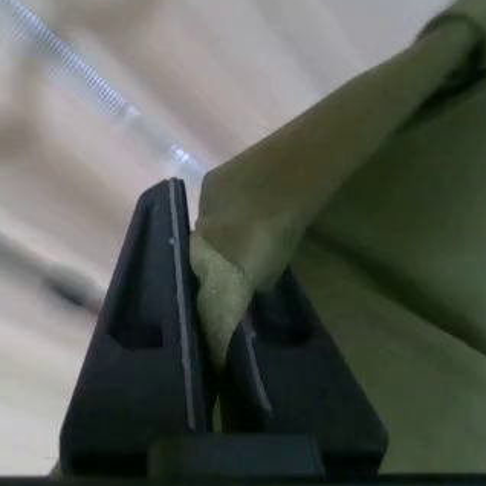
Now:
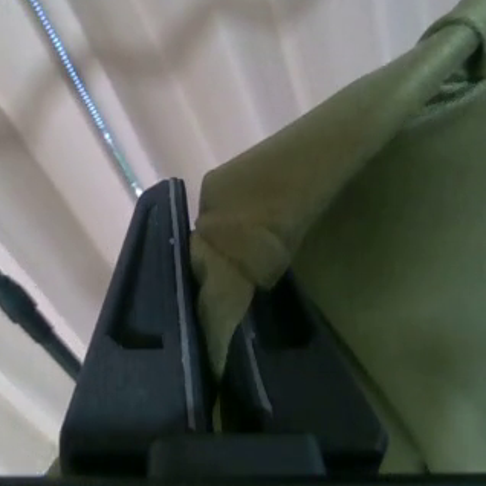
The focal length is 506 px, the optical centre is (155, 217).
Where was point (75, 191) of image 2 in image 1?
[102, 163]
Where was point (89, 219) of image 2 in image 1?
[125, 186]
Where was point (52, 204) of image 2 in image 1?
[84, 183]
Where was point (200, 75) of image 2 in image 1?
out of view
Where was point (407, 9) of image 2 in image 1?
out of view
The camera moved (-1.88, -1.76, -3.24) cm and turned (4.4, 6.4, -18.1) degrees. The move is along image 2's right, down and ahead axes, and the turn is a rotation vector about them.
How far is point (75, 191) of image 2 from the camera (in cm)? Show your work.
In image 1: (102, 163)
Lens distortion: small
Without the rotation = (102, 163) rotated by (-4.4, -6.4, 18.1) degrees = (59, 178)
Disparity in x = 59 - 75 = -16 px
Pixels from centre = 59 - 155 = -96 px
Depth = (focal length * move right - pixels from centre * move ahead) / disparity = (506 * (-1.88) - (-96) * (-3.24)) / (-16) = (-951.28 - 311.04) / (-16) = -1262.32 / (-16) = 78.9 cm
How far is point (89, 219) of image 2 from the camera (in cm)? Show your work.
In image 1: (125, 186)
Lens distortion: small
Without the rotation = (125, 186) rotated by (-4.4, -6.4, 18.1) degrees = (74, 207)
Disparity in x = 74 - 89 = -15 px
Pixels from centre = 74 - 155 = -81 px
Depth = (focal length * move right - pixels from centre * move ahead) / disparity = (506 * (-1.88) - (-81) * (-3.24)) / (-15) = (-951.28 - 262.44) / (-15) = -1213.72 / (-15) = 80.9 cm
